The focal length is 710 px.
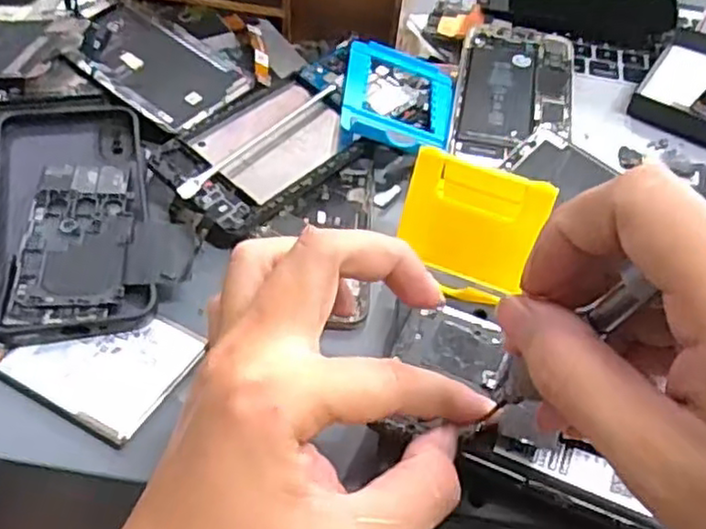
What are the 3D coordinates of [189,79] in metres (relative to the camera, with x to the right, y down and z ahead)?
(-0.099, -0.113, 0.436)

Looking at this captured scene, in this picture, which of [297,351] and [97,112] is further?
[97,112]

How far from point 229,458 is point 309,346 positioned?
0.156ft

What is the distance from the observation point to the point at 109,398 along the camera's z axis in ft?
1.016

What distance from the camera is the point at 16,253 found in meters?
0.342

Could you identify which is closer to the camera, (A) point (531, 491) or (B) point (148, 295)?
(A) point (531, 491)

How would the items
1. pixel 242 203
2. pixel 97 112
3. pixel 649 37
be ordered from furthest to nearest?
pixel 649 37, pixel 97 112, pixel 242 203

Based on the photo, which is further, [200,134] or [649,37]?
[649,37]

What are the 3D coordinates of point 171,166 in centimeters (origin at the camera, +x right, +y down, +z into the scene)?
(-9.8, -5.3, 38.9)

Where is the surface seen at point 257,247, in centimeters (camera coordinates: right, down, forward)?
(-3.6, -0.6, 27.3)

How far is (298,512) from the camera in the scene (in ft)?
0.733

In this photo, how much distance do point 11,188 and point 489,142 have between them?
0.868 ft

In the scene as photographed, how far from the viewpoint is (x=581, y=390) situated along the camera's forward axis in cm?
19.1

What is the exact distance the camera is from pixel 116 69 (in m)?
0.440

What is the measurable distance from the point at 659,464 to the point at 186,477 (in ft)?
0.468

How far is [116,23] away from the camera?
18.22 inches

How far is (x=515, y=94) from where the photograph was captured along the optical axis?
45.7 cm

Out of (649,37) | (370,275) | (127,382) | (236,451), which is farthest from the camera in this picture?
(649,37)

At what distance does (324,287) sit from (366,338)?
3.82 inches

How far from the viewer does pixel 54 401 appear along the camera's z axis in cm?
30.4

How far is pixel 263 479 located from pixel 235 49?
317 millimetres

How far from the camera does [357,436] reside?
30.7 centimetres

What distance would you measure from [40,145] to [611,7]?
41.1 cm
